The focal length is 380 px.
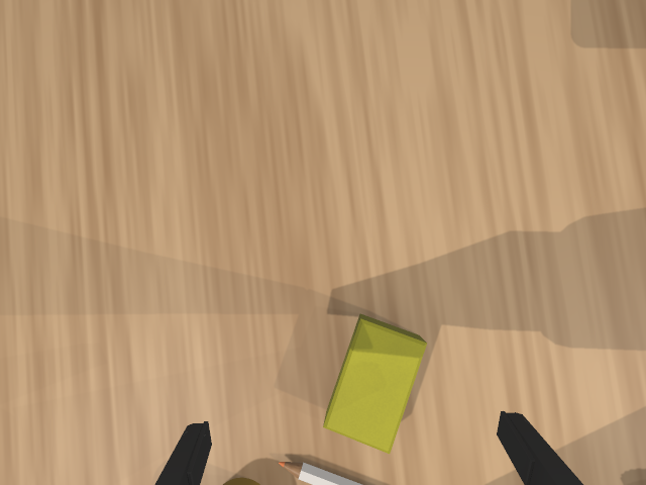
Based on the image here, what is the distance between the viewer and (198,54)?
19.0 centimetres

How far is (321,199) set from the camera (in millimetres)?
179

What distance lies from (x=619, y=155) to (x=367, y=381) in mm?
150

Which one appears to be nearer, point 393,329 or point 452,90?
point 393,329

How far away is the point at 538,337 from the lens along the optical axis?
167mm

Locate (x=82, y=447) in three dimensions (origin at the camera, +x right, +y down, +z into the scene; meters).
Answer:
(-0.115, 0.098, 0.181)

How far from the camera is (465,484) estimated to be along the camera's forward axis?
0.165 meters

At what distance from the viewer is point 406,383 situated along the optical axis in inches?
5.92

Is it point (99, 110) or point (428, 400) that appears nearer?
point (428, 400)

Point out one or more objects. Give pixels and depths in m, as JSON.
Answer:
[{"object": "block", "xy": [374, 383], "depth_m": 0.151}]

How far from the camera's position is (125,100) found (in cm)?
19.1

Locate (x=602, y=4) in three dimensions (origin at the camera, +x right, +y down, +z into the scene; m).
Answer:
(0.129, -0.110, 0.174)

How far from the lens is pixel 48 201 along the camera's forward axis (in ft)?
0.626

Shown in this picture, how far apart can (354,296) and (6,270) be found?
0.175 metres

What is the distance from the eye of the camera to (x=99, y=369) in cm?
18.3

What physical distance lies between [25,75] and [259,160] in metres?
0.134

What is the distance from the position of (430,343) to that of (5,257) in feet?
0.699

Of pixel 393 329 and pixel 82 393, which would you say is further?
pixel 82 393
